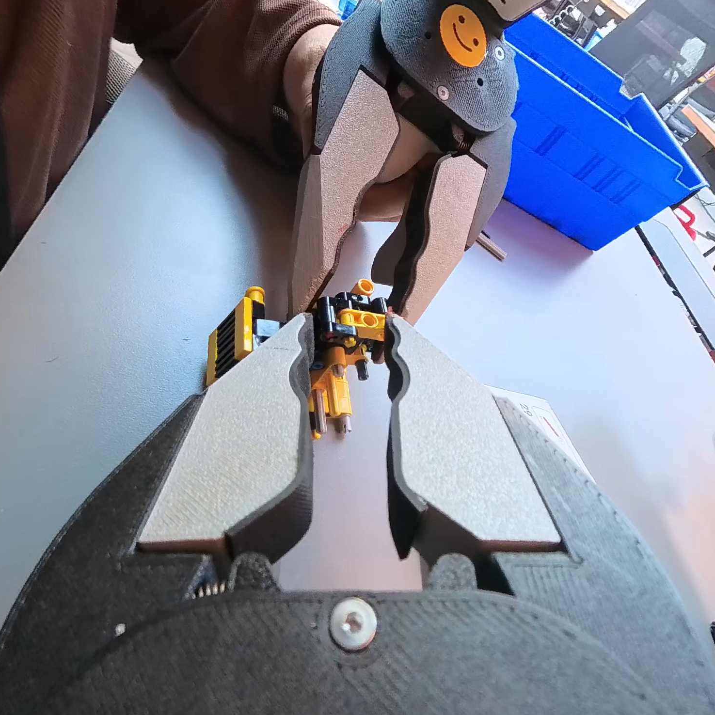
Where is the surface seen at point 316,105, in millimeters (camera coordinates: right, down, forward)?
(-16, -95, 146)

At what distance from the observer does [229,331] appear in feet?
0.528

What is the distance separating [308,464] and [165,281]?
0.147m

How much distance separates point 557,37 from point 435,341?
420 mm

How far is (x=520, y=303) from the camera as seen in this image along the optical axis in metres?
0.316

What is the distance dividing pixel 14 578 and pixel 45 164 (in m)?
0.176

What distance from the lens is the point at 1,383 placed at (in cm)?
13.6

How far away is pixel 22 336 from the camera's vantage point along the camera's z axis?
0.146m

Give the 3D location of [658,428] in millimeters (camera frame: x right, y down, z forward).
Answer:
(233, 55, 310)

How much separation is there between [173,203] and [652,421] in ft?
1.218

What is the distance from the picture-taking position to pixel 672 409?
1.097 feet

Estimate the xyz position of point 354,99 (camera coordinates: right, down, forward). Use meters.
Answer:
(-0.002, -0.100, 0.151)

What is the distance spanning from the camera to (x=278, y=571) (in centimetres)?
14.5

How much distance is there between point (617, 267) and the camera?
1.449 feet

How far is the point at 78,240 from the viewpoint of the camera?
0.176 metres

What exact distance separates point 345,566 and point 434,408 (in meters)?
0.099

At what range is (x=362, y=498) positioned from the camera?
174mm
